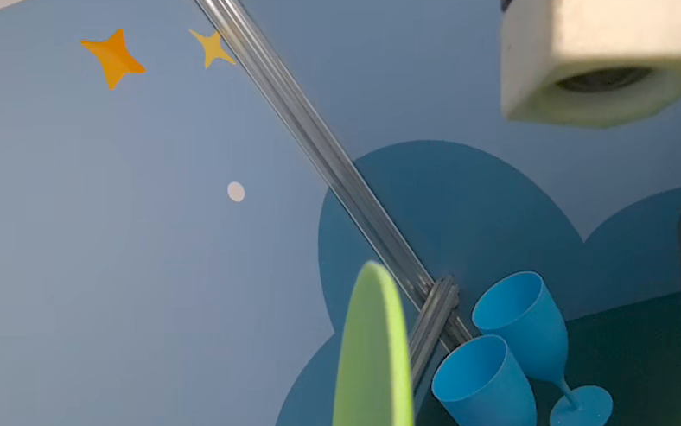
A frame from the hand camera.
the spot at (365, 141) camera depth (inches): 33
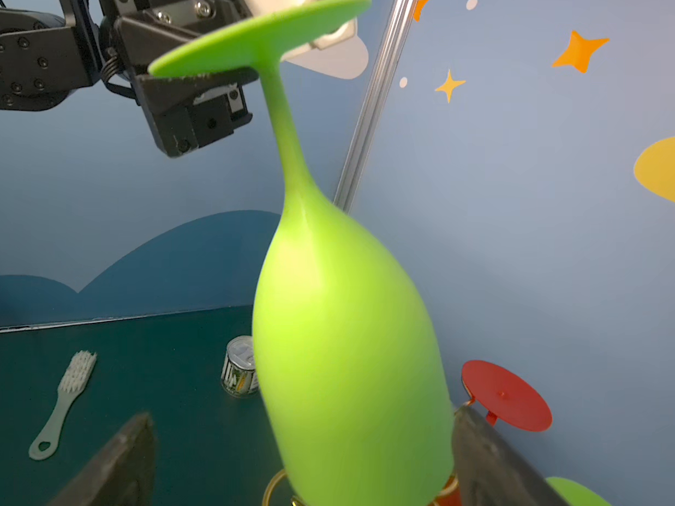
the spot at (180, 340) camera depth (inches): 28
